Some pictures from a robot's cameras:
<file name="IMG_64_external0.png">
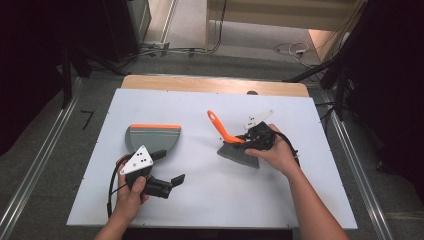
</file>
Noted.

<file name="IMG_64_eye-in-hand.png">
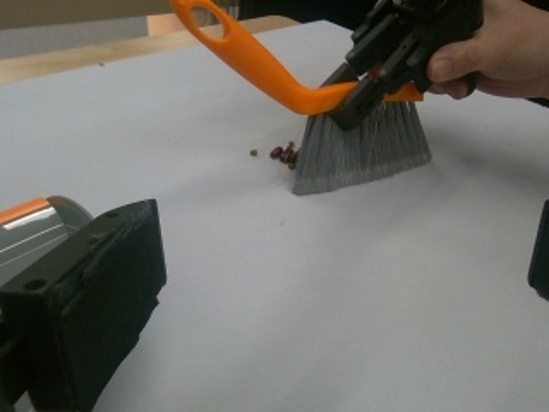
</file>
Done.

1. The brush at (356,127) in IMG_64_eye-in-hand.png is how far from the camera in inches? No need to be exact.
11 inches
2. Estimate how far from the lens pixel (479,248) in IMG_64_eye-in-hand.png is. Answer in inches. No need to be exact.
10 inches
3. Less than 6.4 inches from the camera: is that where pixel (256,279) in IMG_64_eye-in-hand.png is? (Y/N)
N
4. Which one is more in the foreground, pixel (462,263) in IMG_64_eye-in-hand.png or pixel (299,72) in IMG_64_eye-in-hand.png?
Pixel (462,263) in IMG_64_eye-in-hand.png
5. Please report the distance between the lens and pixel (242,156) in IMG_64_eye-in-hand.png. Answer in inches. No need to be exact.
12 inches
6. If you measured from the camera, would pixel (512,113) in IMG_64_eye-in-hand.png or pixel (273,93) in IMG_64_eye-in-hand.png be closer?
Pixel (273,93) in IMG_64_eye-in-hand.png
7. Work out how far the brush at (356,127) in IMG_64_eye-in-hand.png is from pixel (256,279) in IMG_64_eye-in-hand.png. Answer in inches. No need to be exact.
6 inches
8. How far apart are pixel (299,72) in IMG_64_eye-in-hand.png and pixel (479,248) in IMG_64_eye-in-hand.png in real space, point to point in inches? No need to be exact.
12 inches
